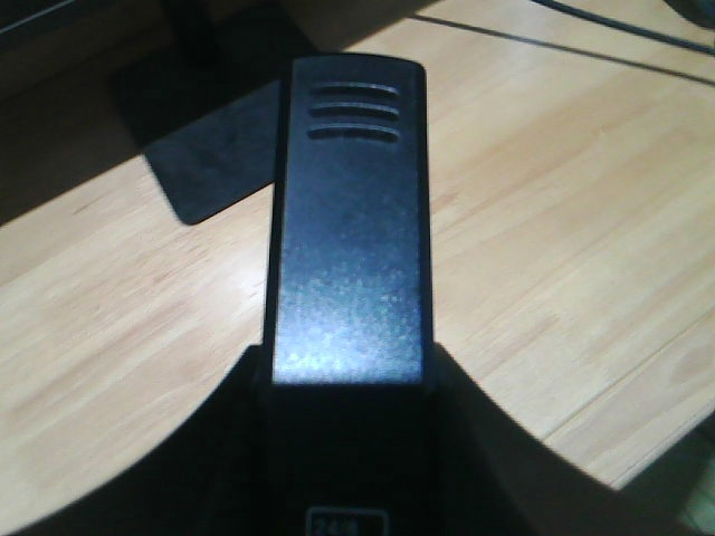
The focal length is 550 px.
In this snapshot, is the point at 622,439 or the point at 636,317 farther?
the point at 636,317

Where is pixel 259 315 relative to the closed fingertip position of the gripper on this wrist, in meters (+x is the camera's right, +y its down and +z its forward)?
(-0.058, 0.017, 0.265)

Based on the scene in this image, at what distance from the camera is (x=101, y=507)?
6.1 cm

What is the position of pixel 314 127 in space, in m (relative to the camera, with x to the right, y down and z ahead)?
(-0.006, -0.025, 0.116)

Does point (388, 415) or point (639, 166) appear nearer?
point (388, 415)

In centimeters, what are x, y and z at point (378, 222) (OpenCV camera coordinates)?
(0.7, -0.5, 10.7)

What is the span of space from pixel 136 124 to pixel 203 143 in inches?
2.62

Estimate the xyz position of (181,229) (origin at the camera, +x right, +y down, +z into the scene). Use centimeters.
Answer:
(-12.5, -1.4, 43.0)

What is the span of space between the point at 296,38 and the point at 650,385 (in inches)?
15.82

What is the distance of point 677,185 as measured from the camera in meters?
0.415

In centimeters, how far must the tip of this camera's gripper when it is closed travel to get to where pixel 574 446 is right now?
26.2

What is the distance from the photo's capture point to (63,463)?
356 mm

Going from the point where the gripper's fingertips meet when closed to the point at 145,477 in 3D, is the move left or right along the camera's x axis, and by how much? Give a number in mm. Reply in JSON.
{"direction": "left", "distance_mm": 24}

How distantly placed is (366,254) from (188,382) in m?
0.302

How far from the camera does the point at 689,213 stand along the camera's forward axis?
1.319 ft

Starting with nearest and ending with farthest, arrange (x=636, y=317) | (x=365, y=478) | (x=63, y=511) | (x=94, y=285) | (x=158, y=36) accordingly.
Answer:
(x=63, y=511), (x=365, y=478), (x=636, y=317), (x=94, y=285), (x=158, y=36)

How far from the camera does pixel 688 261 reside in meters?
0.382

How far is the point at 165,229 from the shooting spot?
1.420 ft

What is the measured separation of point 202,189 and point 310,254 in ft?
1.166

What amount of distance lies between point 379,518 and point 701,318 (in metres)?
0.366

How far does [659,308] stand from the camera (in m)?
0.364

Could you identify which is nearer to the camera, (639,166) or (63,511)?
(63,511)

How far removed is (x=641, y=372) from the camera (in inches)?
13.53

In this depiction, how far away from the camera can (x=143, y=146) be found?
46.7 centimetres

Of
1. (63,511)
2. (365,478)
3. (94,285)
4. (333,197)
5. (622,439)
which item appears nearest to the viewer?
(63,511)

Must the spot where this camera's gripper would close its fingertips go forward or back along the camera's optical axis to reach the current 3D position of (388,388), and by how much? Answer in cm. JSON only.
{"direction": "back", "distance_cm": 2.7}

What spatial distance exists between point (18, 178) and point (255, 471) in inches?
19.05
